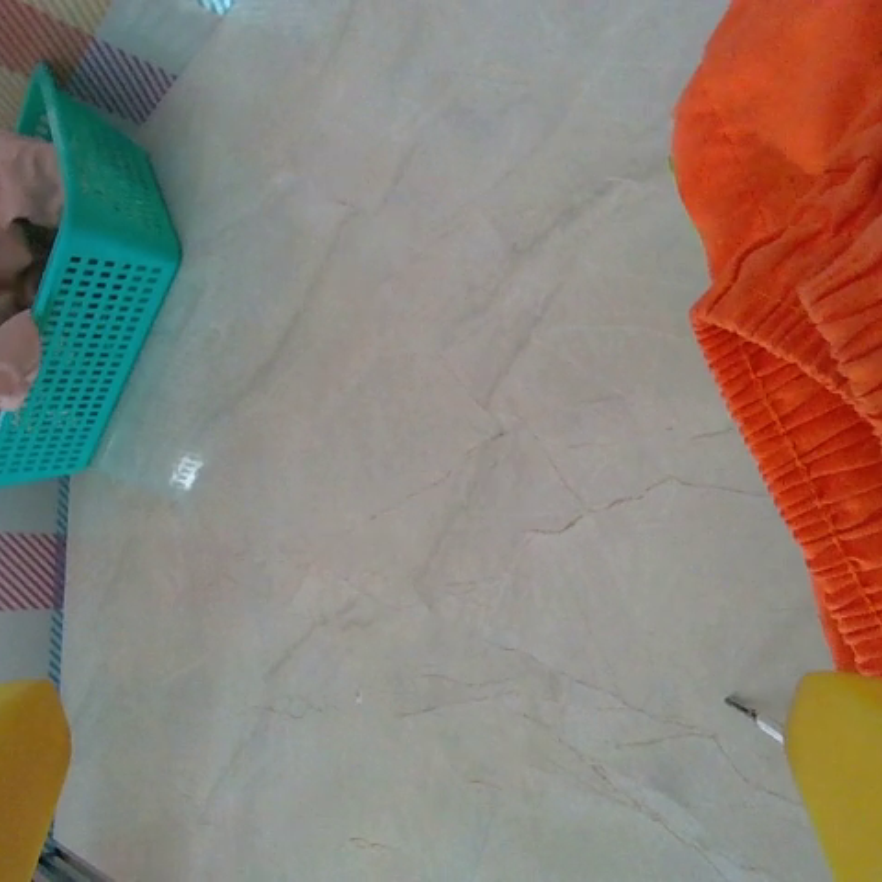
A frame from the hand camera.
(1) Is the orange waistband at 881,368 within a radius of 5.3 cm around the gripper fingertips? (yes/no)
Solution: no
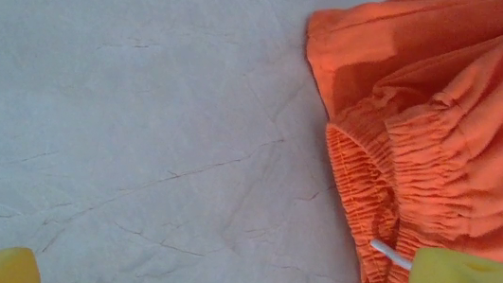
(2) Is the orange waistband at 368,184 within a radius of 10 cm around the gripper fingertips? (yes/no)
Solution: no
